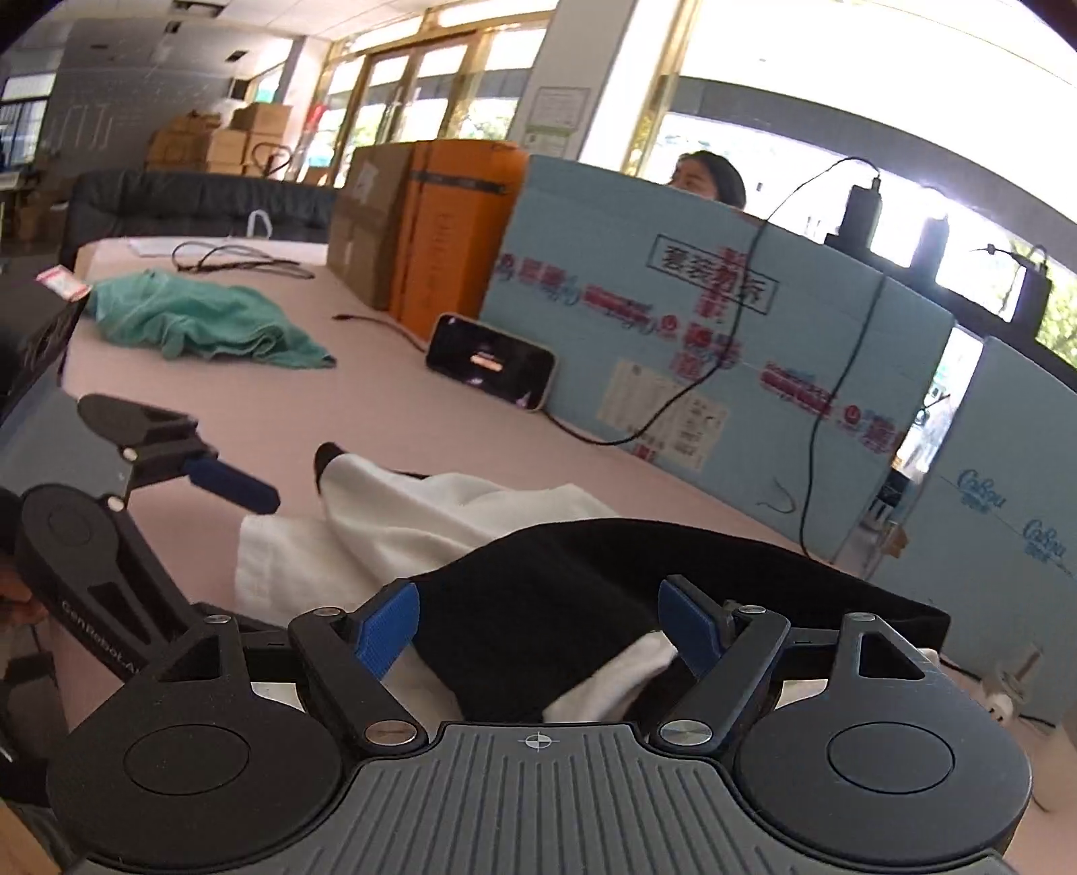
[INFO] the light blue garment located at (174, 314) distance from lens: 39 cm.
[INFO] the phone width, estimated: 7 cm.
[INFO] the light blue garment located at (174, 314) to the phone located at (506, 365) straight line: 37 cm.
[INFO] the phone camera distance: 55 cm.
